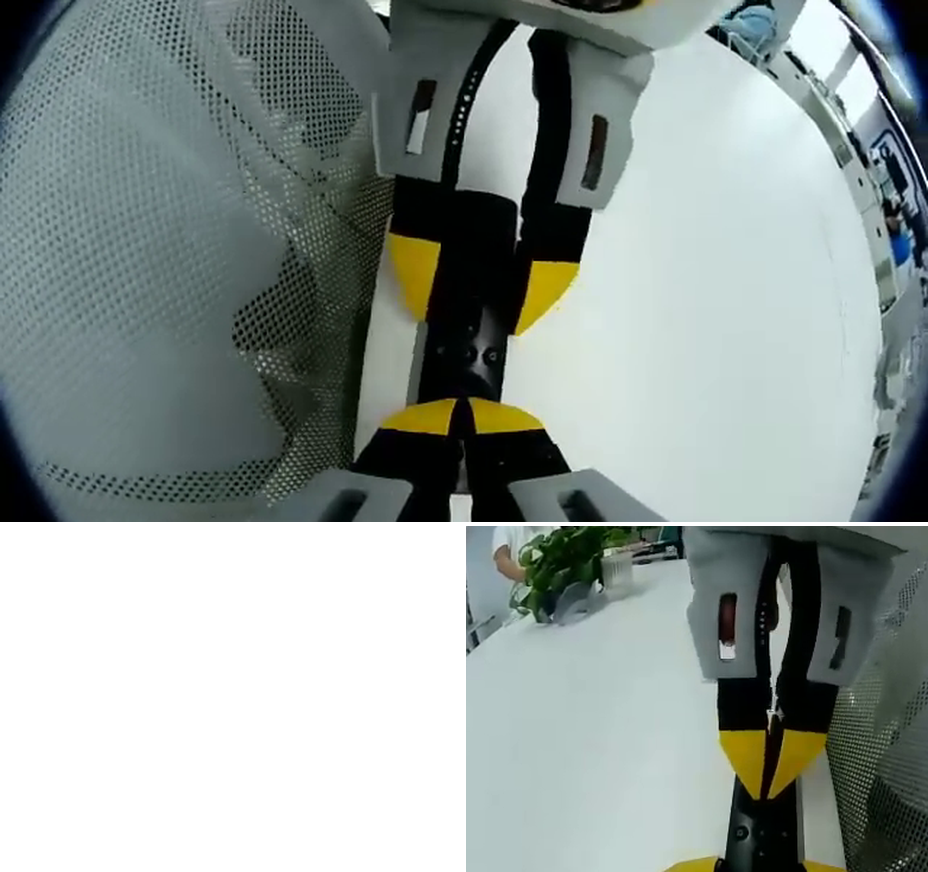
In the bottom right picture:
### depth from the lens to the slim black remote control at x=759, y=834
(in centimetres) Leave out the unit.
11.1

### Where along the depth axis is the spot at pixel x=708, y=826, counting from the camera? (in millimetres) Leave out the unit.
131

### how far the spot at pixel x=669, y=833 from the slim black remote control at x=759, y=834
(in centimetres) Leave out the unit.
5.3

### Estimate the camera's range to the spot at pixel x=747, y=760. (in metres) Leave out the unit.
0.113

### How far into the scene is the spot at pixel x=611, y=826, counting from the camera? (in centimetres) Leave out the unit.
13.7

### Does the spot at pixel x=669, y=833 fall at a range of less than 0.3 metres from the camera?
Yes

